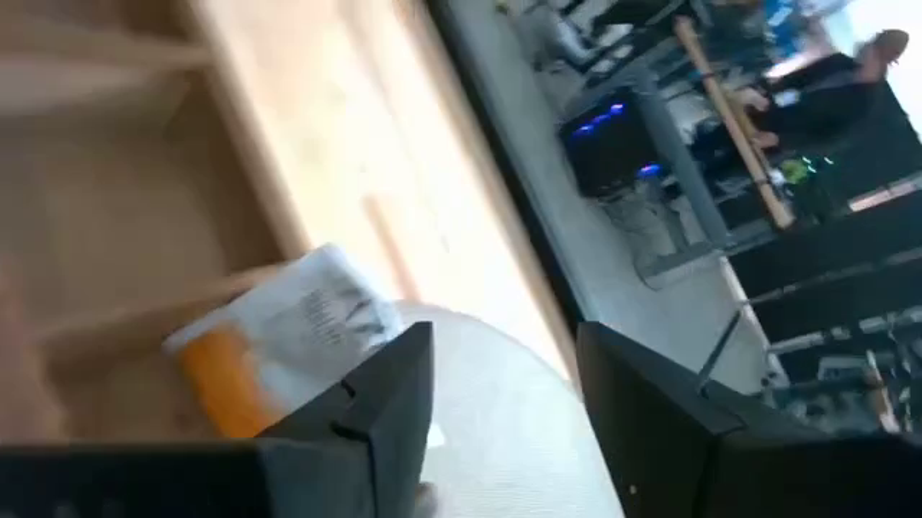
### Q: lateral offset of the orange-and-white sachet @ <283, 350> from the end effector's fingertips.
2.5 in to the left, approximately.

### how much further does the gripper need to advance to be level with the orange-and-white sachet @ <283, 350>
Still 0.7 in.

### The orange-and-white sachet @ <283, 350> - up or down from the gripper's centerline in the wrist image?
Looks like down.

